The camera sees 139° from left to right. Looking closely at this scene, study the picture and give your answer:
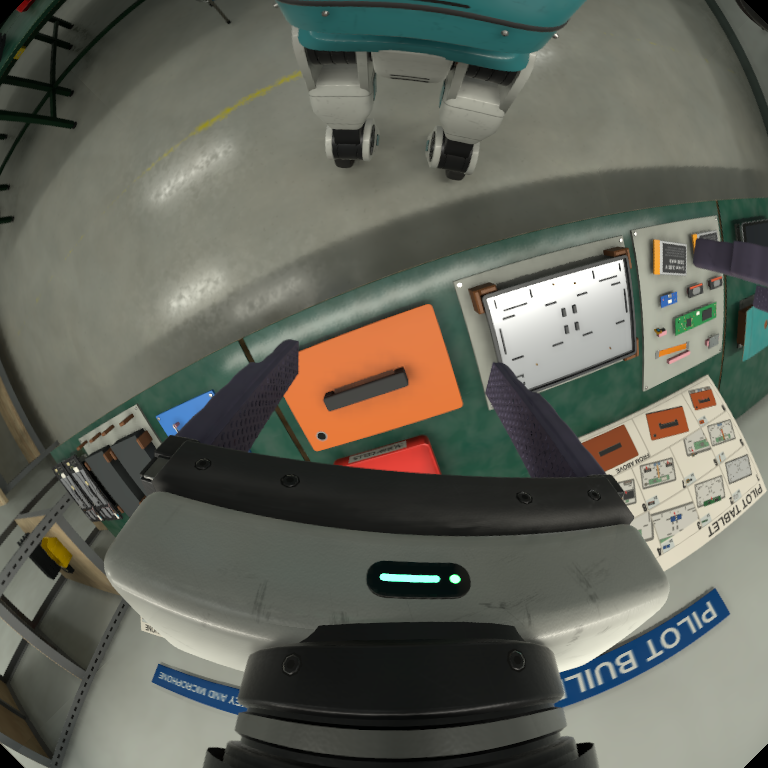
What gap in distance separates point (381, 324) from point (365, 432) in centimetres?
16.9

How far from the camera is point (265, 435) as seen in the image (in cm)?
52.1

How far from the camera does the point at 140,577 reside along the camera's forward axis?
0.125 feet

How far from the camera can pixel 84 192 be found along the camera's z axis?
36.97 inches

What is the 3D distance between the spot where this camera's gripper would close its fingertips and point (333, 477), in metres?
0.14

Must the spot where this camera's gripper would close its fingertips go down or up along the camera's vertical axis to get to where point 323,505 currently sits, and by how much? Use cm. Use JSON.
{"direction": "down", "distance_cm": 3.8}

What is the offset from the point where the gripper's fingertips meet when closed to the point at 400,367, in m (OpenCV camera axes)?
(0.015, -0.011, 0.224)

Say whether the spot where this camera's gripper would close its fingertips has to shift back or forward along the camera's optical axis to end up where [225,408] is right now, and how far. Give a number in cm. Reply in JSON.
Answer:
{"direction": "back", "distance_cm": 9.3}

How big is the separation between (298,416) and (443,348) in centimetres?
23.8

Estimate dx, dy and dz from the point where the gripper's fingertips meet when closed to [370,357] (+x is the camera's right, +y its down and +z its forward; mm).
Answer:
(-26, -25, 223)

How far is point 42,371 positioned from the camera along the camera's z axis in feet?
4.58

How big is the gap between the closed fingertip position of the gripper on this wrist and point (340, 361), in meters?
0.24

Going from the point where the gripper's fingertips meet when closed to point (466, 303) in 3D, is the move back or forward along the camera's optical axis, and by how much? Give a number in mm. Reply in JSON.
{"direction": "forward", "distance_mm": 208}

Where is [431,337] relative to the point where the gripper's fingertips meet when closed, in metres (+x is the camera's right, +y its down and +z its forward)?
(0.056, -0.051, 0.209)

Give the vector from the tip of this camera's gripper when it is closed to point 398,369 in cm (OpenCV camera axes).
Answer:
(1.2, -0.8, 22.0)

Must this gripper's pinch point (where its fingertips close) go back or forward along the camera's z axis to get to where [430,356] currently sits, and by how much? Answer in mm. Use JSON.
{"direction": "forward", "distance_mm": 220}

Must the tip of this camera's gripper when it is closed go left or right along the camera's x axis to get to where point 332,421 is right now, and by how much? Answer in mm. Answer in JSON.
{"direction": "left", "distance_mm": 85}

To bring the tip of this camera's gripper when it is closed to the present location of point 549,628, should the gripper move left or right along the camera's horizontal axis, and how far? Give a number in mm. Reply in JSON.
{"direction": "right", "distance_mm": 22}

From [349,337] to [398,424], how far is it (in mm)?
151

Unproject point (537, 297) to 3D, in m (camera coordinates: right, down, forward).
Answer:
(0.206, -0.116, 0.381)
